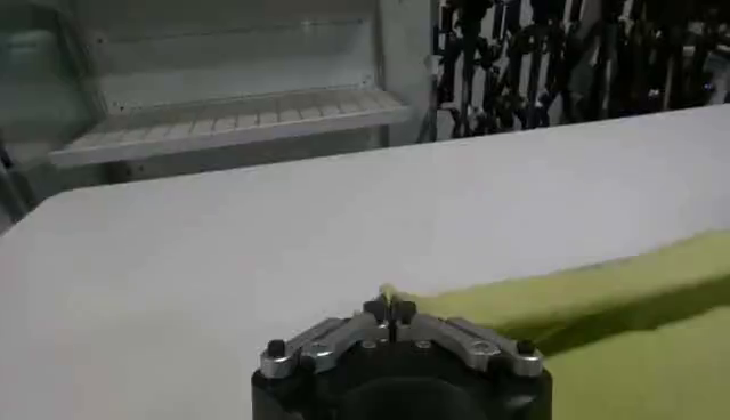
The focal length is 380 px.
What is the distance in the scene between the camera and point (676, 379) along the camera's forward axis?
8.63 inches

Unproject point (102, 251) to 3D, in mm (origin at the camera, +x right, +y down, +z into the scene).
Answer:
(-264, 37, 373)

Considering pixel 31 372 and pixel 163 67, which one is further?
pixel 163 67

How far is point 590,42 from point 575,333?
144.4 centimetres

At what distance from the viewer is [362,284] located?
0.308 meters

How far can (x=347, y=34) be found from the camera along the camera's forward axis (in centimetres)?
124.9

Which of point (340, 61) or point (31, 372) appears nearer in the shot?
point (31, 372)

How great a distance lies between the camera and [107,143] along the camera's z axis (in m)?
0.921

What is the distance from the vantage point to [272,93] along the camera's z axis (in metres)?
1.268

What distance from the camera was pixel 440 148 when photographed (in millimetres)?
575

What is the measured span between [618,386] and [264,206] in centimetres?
36.5

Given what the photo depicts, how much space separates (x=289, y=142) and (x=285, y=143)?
1.3 centimetres

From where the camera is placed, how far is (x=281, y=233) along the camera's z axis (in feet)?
1.265

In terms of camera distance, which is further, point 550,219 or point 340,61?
point 340,61

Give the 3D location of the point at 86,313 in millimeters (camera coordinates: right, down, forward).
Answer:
(-222, 78, 296)

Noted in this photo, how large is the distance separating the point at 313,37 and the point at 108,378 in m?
1.203

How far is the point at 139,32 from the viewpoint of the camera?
110.5 centimetres

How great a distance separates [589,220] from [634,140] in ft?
0.928

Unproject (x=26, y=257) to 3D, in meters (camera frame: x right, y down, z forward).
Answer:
(-0.338, 0.042, 0.372)

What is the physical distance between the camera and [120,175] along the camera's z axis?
1.241 m

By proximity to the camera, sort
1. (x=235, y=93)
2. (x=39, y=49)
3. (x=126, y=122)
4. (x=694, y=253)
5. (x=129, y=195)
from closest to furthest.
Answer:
1. (x=694, y=253)
2. (x=129, y=195)
3. (x=39, y=49)
4. (x=126, y=122)
5. (x=235, y=93)

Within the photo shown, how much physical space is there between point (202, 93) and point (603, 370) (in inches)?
51.12

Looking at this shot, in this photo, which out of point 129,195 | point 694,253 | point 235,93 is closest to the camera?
point 694,253
